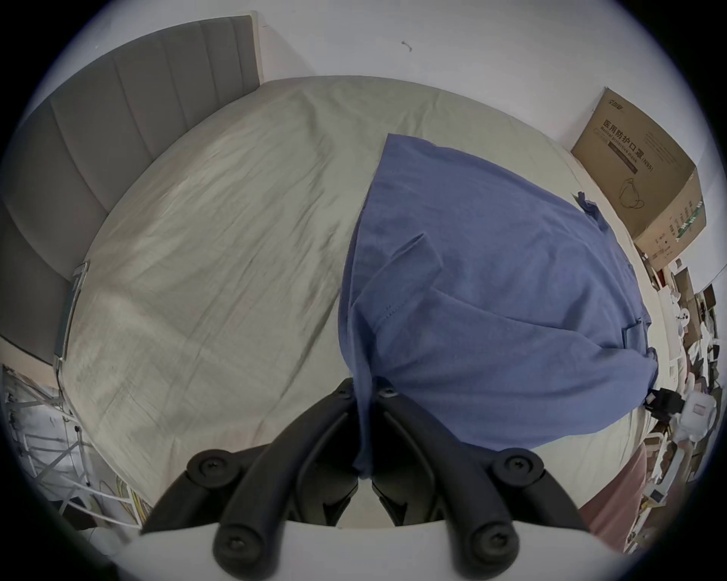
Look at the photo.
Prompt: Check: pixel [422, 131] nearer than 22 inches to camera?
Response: Yes.

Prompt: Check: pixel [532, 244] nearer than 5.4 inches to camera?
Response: No.

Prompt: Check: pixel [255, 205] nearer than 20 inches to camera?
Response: Yes.

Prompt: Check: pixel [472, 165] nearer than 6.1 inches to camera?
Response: No.

